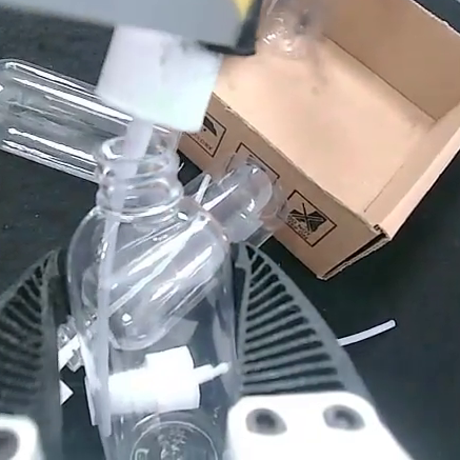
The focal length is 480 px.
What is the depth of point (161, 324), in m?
0.115
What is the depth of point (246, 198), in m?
0.205
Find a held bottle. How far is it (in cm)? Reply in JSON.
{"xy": [32, 117], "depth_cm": 20.2}
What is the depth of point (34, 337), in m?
0.100
